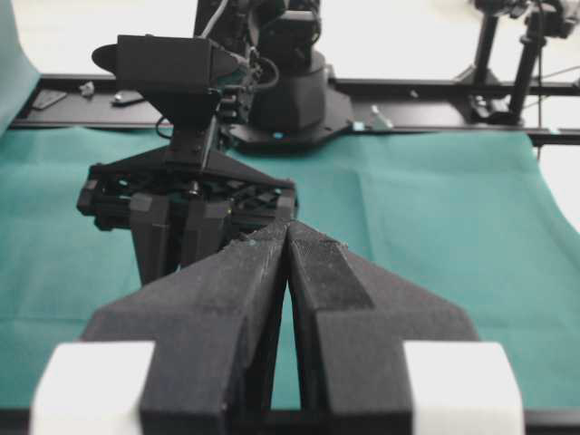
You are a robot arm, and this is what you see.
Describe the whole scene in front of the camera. A black robot arm stands at the back left, reaching over a work surface covered by a green cloth. Dark gripper fingers with white patches extend from the bottom edge toward the middle of the view. Behind the cloth are a dark rail with a few small items on it and black upright supports at the upper right.
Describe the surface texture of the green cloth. Mostly plain, with faint creases
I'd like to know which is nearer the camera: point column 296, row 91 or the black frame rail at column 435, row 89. point column 296, row 91
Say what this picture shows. It shows a black robot arm over a green cloth-covered work surface, with the camera's own dark gripper in the foreground.
